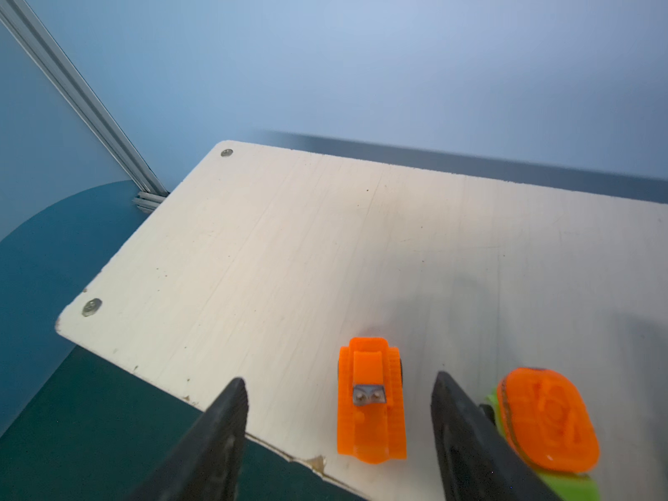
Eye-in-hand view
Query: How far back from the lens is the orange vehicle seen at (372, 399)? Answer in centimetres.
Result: Close to 11.4 centimetres.
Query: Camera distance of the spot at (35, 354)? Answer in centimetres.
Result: Roughly 52.5 centimetres.
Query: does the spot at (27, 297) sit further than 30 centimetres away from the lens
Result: yes
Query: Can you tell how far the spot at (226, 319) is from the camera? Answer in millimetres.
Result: About 169 millimetres.
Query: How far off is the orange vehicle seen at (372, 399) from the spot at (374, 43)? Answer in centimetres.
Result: Somewhere around 30.0 centimetres.
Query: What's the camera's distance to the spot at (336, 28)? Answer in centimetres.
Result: The camera is 27.5 centimetres from the spot at (336, 28).
